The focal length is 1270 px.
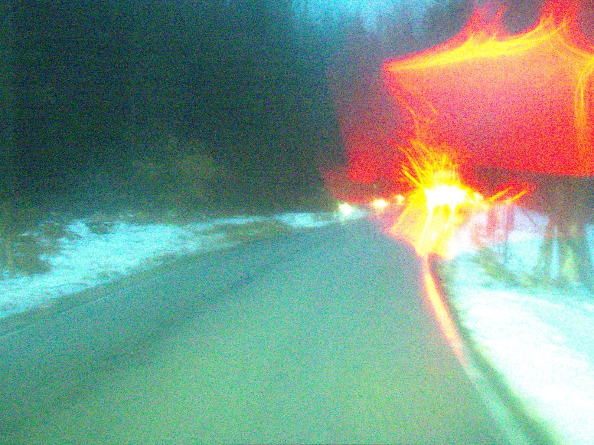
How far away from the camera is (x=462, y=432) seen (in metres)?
8.37

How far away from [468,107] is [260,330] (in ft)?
37.0

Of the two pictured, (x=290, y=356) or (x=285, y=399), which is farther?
(x=290, y=356)

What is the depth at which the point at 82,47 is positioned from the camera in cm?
7310

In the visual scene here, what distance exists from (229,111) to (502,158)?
5251 centimetres

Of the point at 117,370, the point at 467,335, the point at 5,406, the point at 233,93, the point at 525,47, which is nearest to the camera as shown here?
the point at 5,406

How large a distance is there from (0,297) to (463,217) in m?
52.6

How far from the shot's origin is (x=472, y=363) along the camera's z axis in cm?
1166

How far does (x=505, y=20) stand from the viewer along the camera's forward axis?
77.2 ft

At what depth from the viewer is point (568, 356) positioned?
1181 centimetres

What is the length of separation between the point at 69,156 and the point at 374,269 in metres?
46.8

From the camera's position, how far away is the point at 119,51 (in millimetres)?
69891

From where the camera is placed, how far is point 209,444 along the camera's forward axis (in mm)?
7977

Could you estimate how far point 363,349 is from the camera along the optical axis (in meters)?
12.5

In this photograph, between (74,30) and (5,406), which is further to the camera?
(74,30)

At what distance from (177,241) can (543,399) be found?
2871cm

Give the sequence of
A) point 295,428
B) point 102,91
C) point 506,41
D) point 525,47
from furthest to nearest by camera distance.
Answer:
point 102,91, point 525,47, point 506,41, point 295,428

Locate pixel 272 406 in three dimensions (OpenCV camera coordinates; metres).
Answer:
(-0.18, 1.34, 9.32)

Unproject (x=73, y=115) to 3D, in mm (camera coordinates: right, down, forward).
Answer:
(-12176, -5778, 69482)

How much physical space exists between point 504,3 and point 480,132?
9.71ft

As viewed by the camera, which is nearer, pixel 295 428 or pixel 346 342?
pixel 295 428

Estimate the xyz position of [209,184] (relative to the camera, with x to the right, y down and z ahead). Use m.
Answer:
(-3.25, -1.41, 47.34)

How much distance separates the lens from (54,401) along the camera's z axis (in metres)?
9.87
